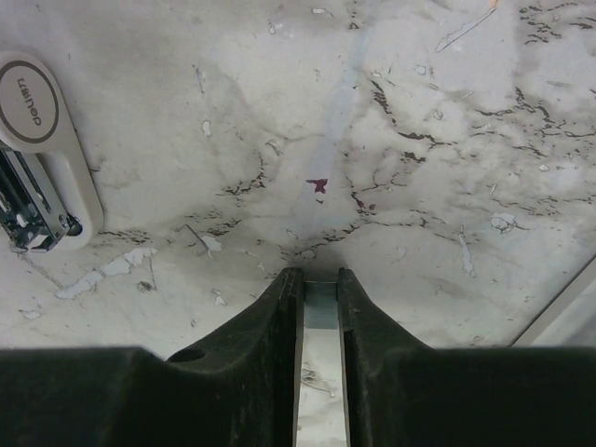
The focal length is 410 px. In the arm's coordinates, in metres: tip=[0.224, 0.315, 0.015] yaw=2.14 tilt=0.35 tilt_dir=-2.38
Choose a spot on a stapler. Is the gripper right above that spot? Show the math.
Stapler: pixel (5, 123)
Where the gripper would land: (321, 274)
Offset right in the image ≈ -0.074 m
Offset up in the image ≈ 0.064 m
Image right, in the arm's axes = (cos(yaw), sin(yaw)) = (cos(2.14), sin(2.14)) = (-0.539, 0.842)
Image up, in the arm's axes = (-sin(yaw), cos(yaw)) = (-0.842, -0.539)
Move = offset right × image right + offset up × image up = -0.074 × (-0.539, 0.842) + 0.064 × (-0.842, -0.539) = (-0.014, -0.097) m
New position = tip + move = (0.224, 0.315) + (-0.014, -0.097) = (0.210, 0.218) m
Length of the move = √((-0.014)² + (-0.097)²) = 0.098 m
Lined up (within 0.02 m)? 0.098 ≥ 0.02, so no
